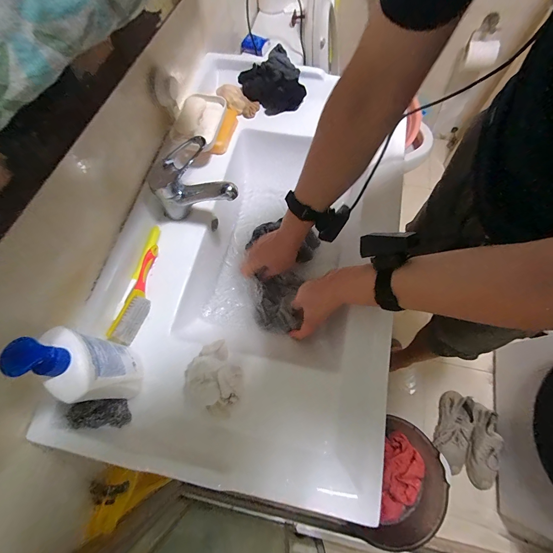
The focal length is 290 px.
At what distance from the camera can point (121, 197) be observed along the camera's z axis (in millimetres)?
495

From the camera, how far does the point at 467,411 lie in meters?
1.118

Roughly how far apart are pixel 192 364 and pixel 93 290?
20.7 centimetres

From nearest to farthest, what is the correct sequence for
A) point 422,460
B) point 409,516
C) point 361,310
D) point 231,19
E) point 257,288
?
point 361,310
point 257,288
point 231,19
point 409,516
point 422,460

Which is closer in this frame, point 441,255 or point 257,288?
point 441,255

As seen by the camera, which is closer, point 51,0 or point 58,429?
point 51,0

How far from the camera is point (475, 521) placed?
3.471 feet

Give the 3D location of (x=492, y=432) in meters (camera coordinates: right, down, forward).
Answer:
(0.798, 0.577, 1.071)

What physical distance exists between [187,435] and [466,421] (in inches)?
45.43

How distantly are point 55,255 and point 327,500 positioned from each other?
49.8cm

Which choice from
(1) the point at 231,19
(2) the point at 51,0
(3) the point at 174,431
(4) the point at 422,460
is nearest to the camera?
(2) the point at 51,0

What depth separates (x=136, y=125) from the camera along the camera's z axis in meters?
0.507

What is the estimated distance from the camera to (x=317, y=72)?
0.658 metres

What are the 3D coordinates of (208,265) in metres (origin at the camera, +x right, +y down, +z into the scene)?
(-0.152, -0.025, 0.643)

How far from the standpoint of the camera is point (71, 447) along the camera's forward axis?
1.234 feet

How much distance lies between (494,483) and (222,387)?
1275mm

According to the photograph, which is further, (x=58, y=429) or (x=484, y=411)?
(x=484, y=411)

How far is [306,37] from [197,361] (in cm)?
96.1

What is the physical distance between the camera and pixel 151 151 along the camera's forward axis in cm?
54.9

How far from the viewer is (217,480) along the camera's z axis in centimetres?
37.3

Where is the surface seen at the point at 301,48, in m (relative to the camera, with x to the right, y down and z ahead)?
(0.080, -0.715, 0.909)

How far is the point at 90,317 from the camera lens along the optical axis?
44.8 cm

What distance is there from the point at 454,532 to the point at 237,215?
4.397ft
